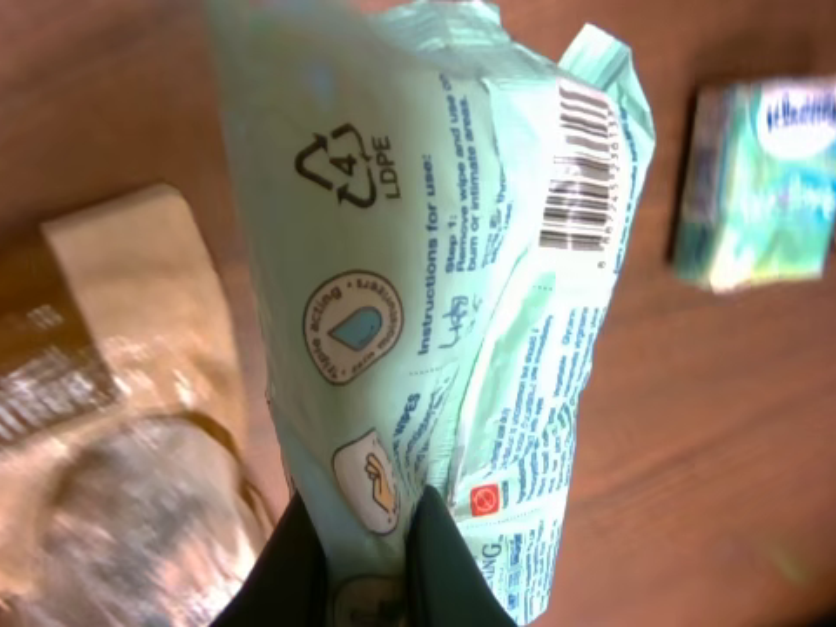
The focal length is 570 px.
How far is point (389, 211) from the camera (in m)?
0.067
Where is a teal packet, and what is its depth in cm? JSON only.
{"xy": [775, 128], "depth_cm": 19.8}
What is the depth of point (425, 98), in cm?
6.9
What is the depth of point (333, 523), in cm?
6.8
